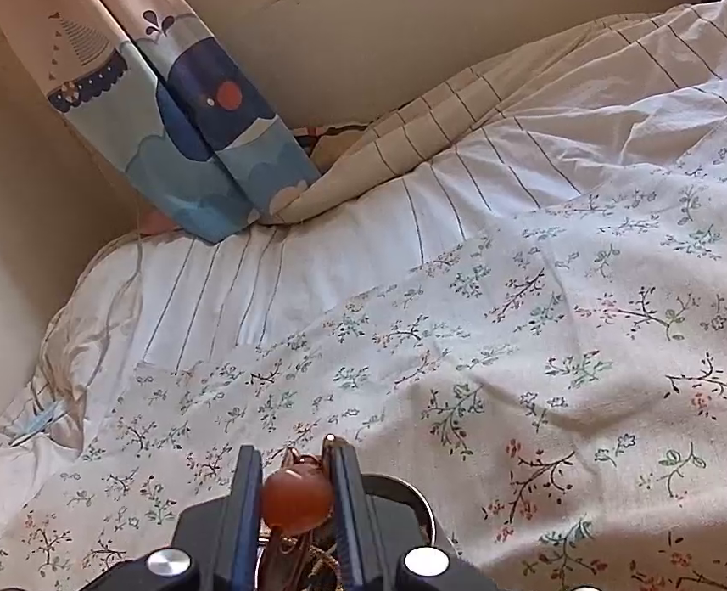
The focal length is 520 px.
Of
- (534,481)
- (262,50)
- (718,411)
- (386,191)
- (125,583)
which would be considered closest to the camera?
(125,583)

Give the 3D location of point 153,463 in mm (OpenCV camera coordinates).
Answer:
(-204, 163, 463)

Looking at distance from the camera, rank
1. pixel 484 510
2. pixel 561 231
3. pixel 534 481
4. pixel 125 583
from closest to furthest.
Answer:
pixel 125 583, pixel 534 481, pixel 484 510, pixel 561 231

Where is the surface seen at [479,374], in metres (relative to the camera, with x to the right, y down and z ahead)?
(0.073, 0.048, 0.320)

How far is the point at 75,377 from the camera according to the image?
0.702 m

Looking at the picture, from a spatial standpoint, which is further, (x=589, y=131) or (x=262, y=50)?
(x=262, y=50)

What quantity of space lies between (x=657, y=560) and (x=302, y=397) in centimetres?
34.5

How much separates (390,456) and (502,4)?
2.989 feet

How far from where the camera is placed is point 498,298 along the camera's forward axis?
0.427 metres

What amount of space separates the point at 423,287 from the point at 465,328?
0.398 feet

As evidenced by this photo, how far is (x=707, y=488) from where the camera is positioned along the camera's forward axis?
0.169m

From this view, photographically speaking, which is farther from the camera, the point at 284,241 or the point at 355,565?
the point at 284,241

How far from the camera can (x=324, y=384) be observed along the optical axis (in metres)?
0.463

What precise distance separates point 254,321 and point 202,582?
0.653 metres

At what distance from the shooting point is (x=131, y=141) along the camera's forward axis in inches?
36.37

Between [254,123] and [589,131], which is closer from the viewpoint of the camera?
[589,131]

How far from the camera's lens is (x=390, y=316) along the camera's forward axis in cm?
51.3

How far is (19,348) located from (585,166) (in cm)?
99.9

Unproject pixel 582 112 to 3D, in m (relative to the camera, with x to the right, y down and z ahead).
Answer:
(0.278, -0.230, 0.589)

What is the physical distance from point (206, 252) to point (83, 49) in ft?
1.706

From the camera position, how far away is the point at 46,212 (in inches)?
41.14

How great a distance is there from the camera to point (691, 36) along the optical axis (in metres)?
0.532

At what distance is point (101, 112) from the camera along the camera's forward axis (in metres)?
0.912
